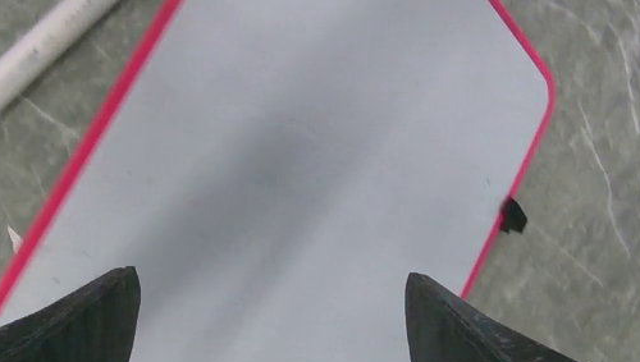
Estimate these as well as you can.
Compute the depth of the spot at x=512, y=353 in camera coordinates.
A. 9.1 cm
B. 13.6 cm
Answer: A.
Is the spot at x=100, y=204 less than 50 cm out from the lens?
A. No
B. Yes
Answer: B.
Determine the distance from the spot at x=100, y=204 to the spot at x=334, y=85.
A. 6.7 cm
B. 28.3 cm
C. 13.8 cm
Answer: C.
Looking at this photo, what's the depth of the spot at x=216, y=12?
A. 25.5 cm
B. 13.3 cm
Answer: A.
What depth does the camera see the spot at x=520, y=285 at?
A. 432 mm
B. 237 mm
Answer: A.
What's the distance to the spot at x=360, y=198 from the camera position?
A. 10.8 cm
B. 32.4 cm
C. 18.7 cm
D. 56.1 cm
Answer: B.
